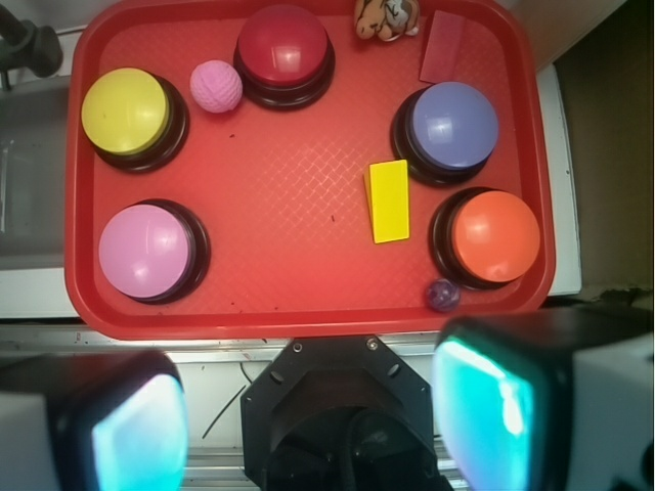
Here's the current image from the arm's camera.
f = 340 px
The real-world width of the pink dimpled ball near (216, 86) is close to 4.1 centimetres.
The z-distance from the camera to the pink dimpled ball near (216, 86) is 25.9 centimetres.
The range from the camera to the red dome button near (284, 49) is 25.8 centimetres.
In this image, the depth of the light-pink dome button near (149, 251) is roughly 24.3 centimetres.
